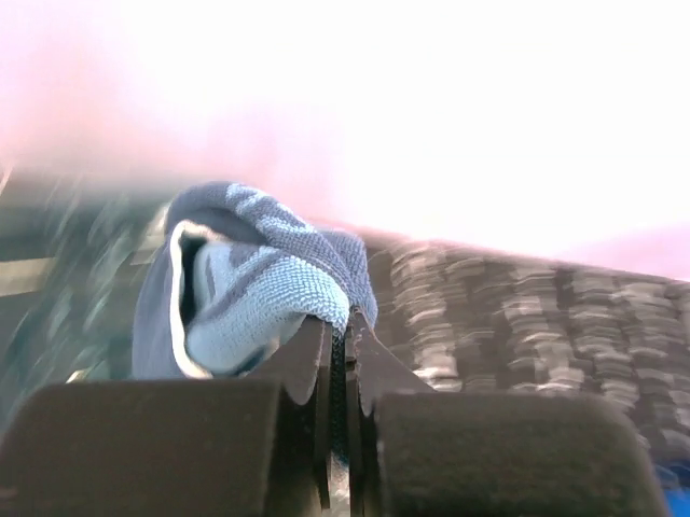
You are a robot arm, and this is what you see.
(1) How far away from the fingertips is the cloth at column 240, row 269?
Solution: around 38 mm
